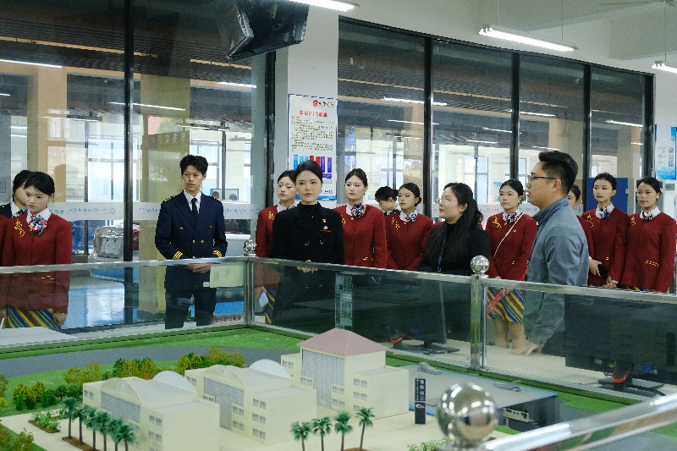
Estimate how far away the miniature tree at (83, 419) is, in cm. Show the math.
Opposite edges: (89, 407), (80, 441)
Actual size ≈ 10.7 cm
Size in the image = √((89 - 80)² + (441 - 407)²) = 35 px
Focal length ≈ 860 px
Depth = focal length × actual size / size in the image = 860 × 10.7 / 35 = 262.9 cm
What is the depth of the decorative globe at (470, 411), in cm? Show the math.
Opposite edges: (466, 383), (466, 449)
Actual size ≈ 8.3 cm
Size in the image = 449 - 383 = 66 px
Depth = focal length × actual size / size in the image = 860 × 8.3 / 66 = 108.2 cm
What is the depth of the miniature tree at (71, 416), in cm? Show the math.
Opposite edges: (71, 397), (71, 437)
Actual size ≈ 12.4 cm
Size in the image = 437 - 397 = 40 px
Depth = focal length × actual size / size in the image = 860 × 12.4 / 40 = 266.6 cm
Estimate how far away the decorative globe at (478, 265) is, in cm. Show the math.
Opposite edges: (479, 255), (479, 276)
Actual size ≈ 8.4 cm
Size in the image = 276 - 255 = 21 px
Depth = focal length × actual size / size in the image = 860 × 8.4 / 21 = 344.0 cm
